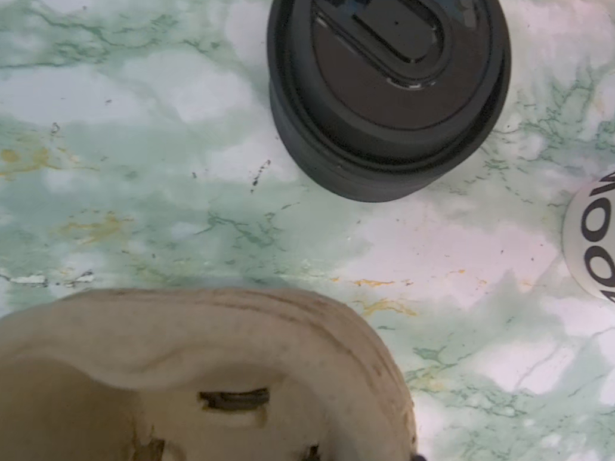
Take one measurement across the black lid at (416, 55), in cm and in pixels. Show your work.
True span ≈ 8.1 cm
Edge pixels: (269, 67), (509, 49)
Apparent span = √((509 - 269)² + (67 - 49)²) = 241 px
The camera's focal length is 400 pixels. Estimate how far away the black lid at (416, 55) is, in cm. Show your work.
Distance from the camera = focal length · true span / apparent span = 400 · 8.1 / 241 = 13.4 cm
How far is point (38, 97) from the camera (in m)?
0.147
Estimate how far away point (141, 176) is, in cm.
15.5
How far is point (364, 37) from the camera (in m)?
0.129
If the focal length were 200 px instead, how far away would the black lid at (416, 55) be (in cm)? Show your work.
Distance from the camera = focal length · true span / apparent span = 200 · 8.1 / 241 = 6.7 cm
